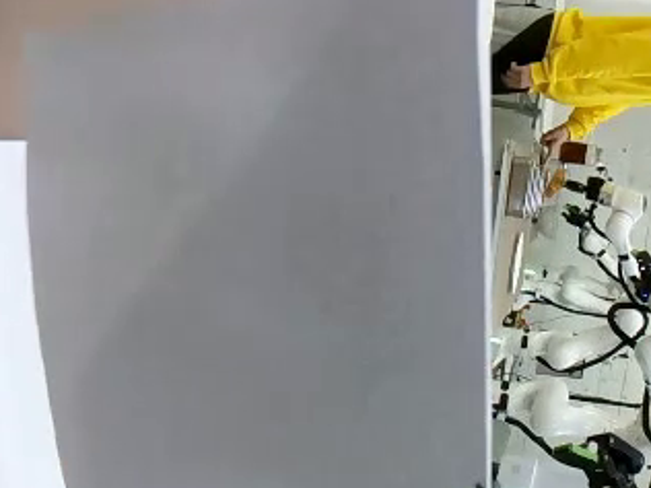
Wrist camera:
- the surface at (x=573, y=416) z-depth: 2362 millimetres.
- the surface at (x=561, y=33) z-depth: 2309 millimetres.
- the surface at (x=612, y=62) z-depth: 2209 millimetres.
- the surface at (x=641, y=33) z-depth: 2154 millimetres.
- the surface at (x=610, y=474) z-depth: 596 millimetres.
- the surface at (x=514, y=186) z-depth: 2140 millimetres.
